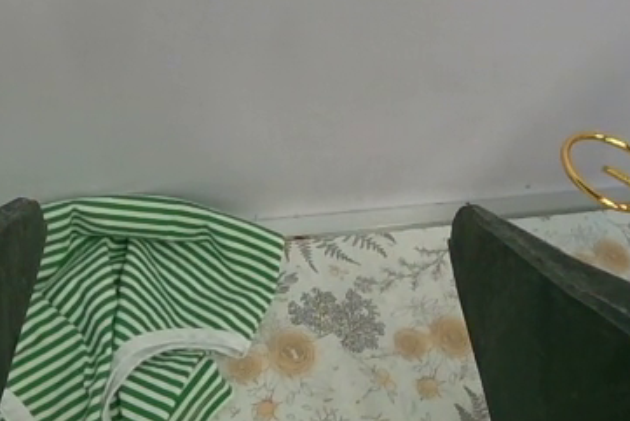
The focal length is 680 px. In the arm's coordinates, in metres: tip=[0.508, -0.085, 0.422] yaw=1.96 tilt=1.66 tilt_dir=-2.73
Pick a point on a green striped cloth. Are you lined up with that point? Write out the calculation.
Green striped cloth: at (152, 282)
Where the gripper would land if it went straight down: below the picture
Offset right in the picture ≈ -0.017 m
Offset up in the picture ≈ 0.222 m
Picture right, in the arm's axes = (cos(yaw), sin(yaw)) = (cos(1.96), sin(1.96)) = (-0.379, 0.925)
Picture up, in the arm's axes = (-sin(yaw), cos(yaw)) = (-0.925, -0.379)
Move = offset right × picture right + offset up × picture up = -0.017 × (-0.379, 0.925) + 0.222 × (-0.925, -0.379) = (-0.199, -0.100) m
Goal = tip + move = (0.508, -0.085) + (-0.199, -0.100) = (0.309, -0.185) m
Distance to move = √((-0.199)² + (-0.100)²) = 0.223 m
Lined up (within 0.02 m)? 0.223 ≥ 0.02, so no
